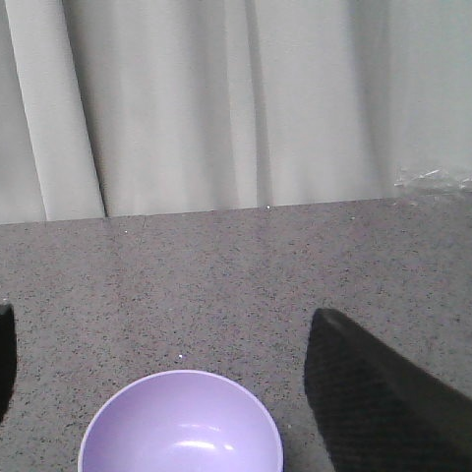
Distance from the jaw tips to the lavender bowl located at (176, 420) along the approach axis? [centimeters] No need to be exact. Answer in a sentence.
Only counting the approach direction, the lavender bowl located at (176, 420) is forward of the fingertip plane by 20 cm.
What move in the plane at right angles to the fingers makes the tool tip face the lavender bowl located at (176, 420) head-on? [centimeters] No need to be exact. Answer in a sentence.
The end effector points straight at the lavender bowl located at (176, 420) after shifting 1 cm to the right and 21 cm down.
